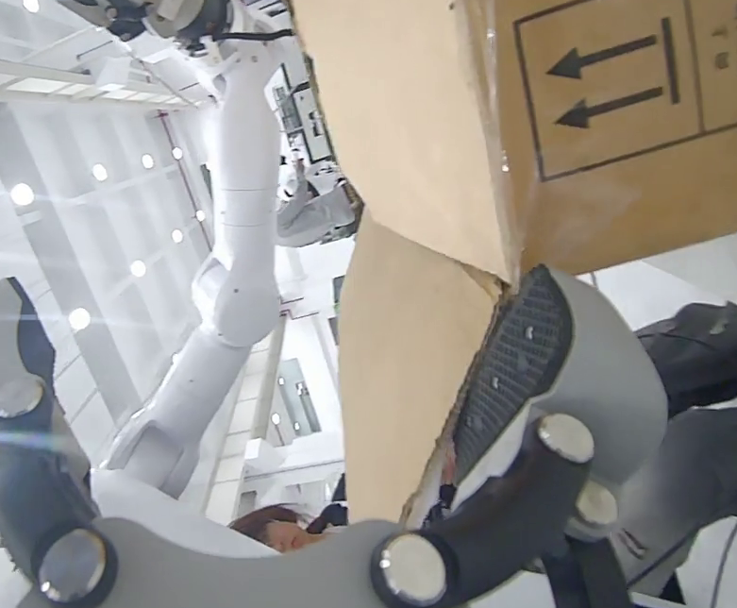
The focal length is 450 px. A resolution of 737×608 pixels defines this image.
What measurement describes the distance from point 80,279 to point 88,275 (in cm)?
11.0

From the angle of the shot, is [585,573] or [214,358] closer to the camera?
[585,573]

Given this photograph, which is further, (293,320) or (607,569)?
(293,320)

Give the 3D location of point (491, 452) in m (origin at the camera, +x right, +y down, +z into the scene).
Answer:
(0.019, 0.025, 0.083)

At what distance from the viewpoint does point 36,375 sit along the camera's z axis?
0.08 meters

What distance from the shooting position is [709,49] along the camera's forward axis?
9.1 cm

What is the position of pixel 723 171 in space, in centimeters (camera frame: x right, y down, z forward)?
(7.3, -2.8, 10.4)

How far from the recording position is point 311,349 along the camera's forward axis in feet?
22.52

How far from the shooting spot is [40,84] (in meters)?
3.94

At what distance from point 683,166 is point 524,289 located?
0.04 m

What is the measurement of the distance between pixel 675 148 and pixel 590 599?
0.08 metres

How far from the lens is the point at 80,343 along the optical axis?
4.49 meters

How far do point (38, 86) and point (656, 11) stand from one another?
18.844 ft

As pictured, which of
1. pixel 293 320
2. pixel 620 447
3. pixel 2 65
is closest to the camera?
pixel 620 447

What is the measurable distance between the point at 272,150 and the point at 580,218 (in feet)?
1.37

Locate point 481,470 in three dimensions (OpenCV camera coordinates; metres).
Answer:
(0.018, 0.027, 0.081)

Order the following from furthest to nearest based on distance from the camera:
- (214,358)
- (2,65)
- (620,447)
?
(2,65) → (214,358) → (620,447)

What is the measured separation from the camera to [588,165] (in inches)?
3.93

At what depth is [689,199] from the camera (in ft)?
0.35

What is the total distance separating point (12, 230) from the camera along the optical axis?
3.81 meters

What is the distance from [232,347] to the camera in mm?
568

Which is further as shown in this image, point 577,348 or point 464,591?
point 577,348

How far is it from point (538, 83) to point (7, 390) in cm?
11.8
